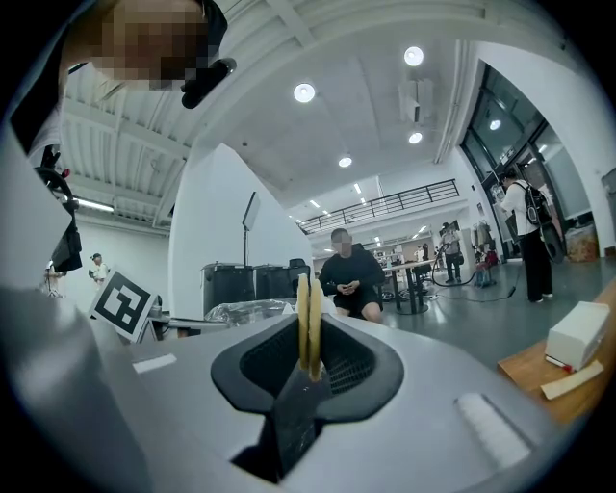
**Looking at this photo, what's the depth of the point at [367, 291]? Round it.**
Close to 49 inches.

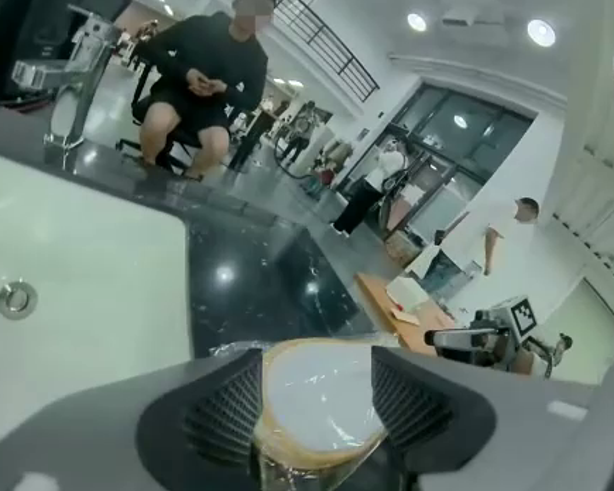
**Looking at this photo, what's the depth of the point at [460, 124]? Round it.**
Close to 164 inches.

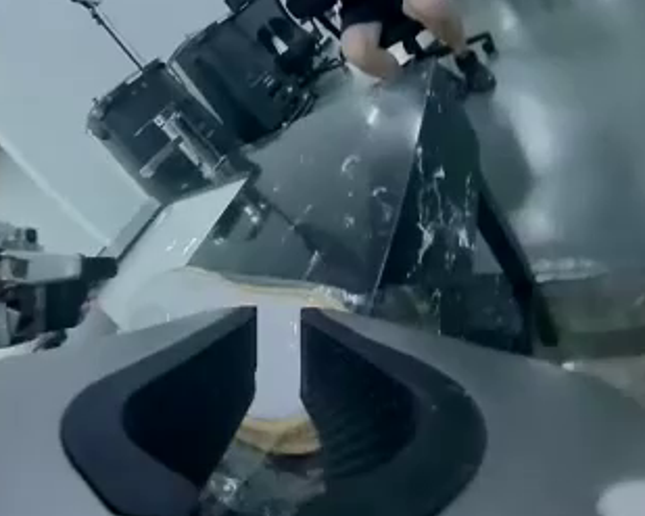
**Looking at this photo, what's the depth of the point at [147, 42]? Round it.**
Close to 66 inches.

